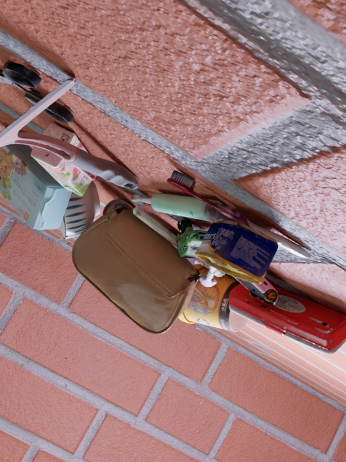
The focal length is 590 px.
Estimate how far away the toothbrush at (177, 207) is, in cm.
77.0
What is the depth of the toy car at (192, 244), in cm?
85.0
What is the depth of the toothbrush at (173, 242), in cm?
90.5
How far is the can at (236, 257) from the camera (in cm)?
70.2
